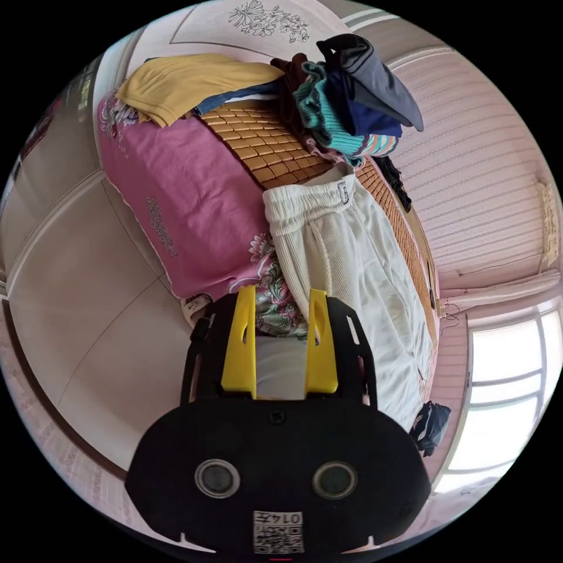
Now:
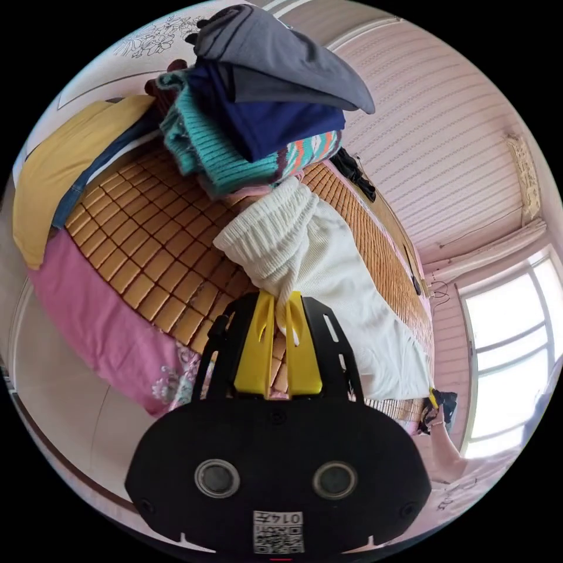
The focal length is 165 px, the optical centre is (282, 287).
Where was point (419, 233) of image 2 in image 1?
[442, 256]
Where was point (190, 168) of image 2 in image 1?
[315, 124]
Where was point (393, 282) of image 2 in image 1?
[415, 279]
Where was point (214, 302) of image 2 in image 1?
hidden
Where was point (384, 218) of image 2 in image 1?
[415, 230]
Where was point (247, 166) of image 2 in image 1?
[348, 137]
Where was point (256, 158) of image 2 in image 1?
[356, 134]
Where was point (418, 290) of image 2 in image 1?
[432, 304]
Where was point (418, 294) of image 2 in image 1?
[432, 307]
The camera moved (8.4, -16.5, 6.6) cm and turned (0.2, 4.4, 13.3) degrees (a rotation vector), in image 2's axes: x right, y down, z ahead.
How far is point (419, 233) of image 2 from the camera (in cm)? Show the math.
Match in image 1: (442, 256)
Lens distortion: too large to triangulate
Depth by eye ≈ 162.8 cm
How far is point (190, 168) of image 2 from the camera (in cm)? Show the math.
Match in image 1: (315, 124)
Lens distortion: too large to triangulate
Depth by eye ≈ 15.1 cm
